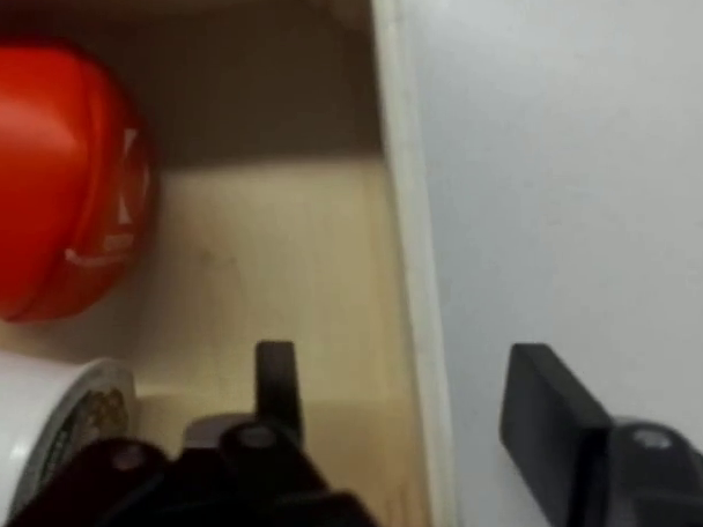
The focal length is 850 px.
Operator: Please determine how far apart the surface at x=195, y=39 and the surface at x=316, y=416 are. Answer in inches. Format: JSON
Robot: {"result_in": 3.5}
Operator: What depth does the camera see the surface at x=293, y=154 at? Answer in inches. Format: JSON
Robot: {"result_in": 7.5}
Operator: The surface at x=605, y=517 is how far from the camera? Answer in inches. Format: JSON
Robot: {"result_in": 4.8}
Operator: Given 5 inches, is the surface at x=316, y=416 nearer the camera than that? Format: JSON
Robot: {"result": false}
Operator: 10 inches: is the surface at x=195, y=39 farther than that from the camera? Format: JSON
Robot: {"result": false}
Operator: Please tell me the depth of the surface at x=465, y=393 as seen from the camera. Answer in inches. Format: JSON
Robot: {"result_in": 7.6}
